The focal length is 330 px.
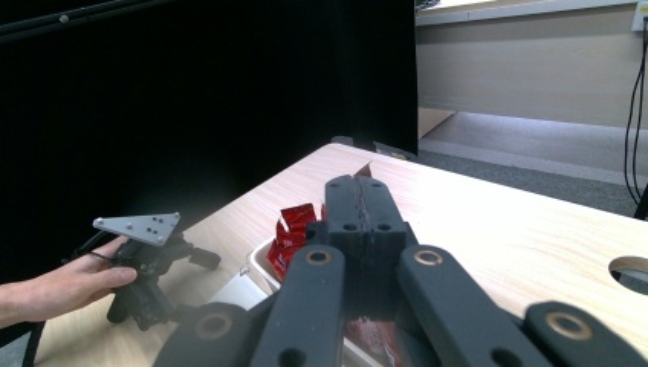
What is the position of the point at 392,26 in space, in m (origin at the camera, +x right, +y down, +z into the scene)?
(0.285, -0.651, 1.378)

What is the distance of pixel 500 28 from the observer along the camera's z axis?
55.51 inches

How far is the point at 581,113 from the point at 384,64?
83.1 centimetres

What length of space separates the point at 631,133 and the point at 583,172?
0.804ft

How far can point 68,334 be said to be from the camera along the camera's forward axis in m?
0.449

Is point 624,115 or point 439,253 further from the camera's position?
point 624,115

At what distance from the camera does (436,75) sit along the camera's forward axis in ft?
5.743

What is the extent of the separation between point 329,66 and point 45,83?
1.112 m

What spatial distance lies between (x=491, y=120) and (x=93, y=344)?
2270 mm

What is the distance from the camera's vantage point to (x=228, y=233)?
0.556 meters

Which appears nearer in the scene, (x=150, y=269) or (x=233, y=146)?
(x=150, y=269)

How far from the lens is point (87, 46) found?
101.6 centimetres

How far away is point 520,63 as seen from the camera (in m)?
1.421

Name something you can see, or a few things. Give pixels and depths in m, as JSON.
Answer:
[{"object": "red packets", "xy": [295, 230], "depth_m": 0.258}]

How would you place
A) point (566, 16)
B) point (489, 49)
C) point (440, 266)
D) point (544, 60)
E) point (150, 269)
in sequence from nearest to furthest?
1. point (440, 266)
2. point (150, 269)
3. point (566, 16)
4. point (544, 60)
5. point (489, 49)

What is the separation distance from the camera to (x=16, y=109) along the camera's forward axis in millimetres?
951

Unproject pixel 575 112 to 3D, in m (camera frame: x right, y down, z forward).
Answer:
(1.037, -0.291, 1.357)

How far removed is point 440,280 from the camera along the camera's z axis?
6.3 cm
